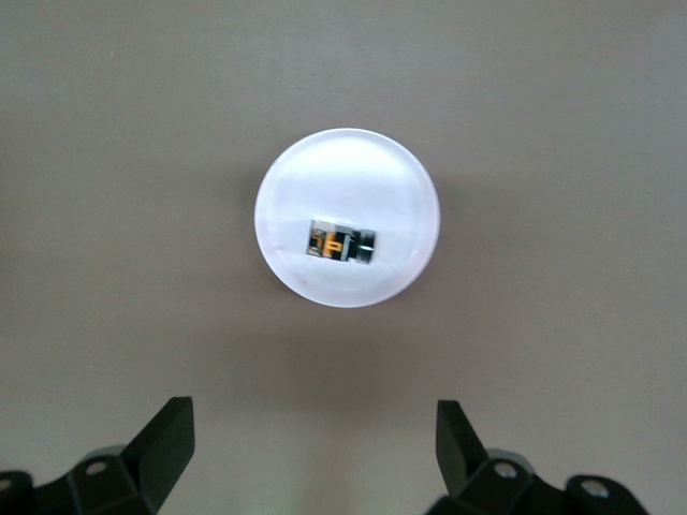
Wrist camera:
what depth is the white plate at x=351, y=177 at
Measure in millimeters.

Roughly 422 millimeters.

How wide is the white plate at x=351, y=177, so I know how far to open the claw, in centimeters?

Just about 18.5 centimeters.

